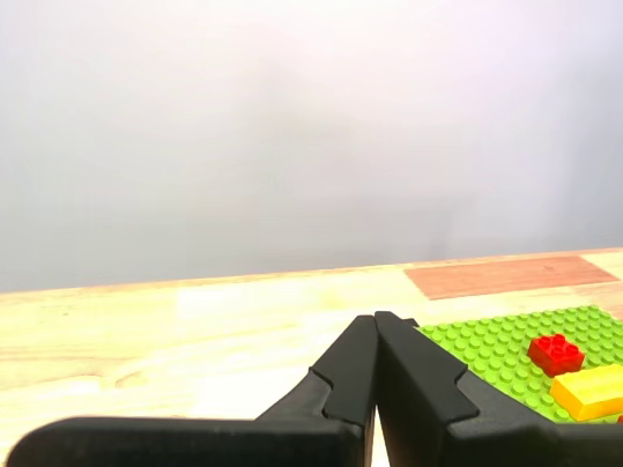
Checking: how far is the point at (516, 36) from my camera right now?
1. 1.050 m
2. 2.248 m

1. 1.050 m

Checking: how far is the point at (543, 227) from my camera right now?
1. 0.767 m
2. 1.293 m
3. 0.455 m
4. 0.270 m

2. 1.293 m

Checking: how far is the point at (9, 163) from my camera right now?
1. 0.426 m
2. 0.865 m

2. 0.865 m

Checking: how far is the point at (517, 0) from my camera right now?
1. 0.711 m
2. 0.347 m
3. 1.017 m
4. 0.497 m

3. 1.017 m

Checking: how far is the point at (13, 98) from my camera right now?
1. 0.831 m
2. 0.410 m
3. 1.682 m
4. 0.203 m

1. 0.831 m

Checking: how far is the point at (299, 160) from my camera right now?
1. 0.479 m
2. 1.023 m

2. 1.023 m

